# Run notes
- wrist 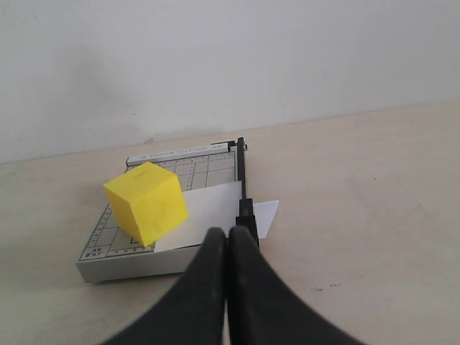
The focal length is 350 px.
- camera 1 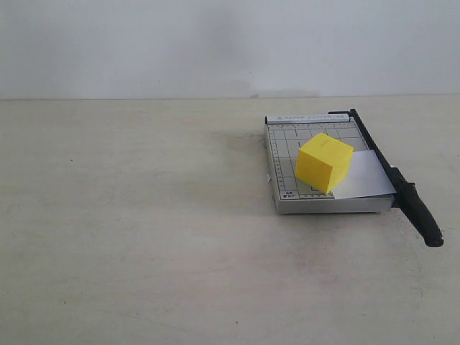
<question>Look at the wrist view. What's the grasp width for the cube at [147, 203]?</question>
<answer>8.5 cm</answer>
